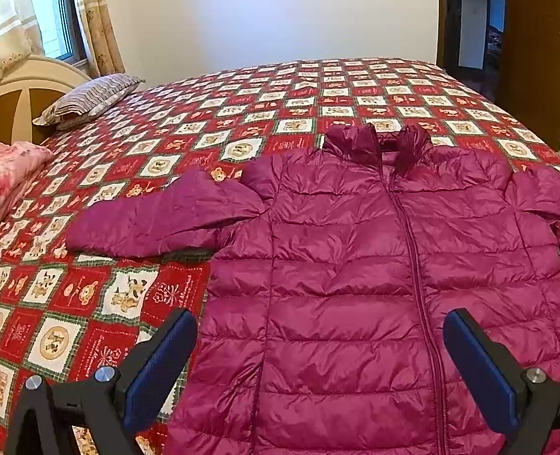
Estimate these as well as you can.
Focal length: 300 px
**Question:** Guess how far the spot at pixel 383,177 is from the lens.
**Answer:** 16.3 inches

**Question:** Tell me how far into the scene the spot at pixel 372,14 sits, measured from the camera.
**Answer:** 66.0 inches

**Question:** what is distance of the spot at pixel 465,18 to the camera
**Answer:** 103.2 inches

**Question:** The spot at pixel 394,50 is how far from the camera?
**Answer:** 72.5 inches

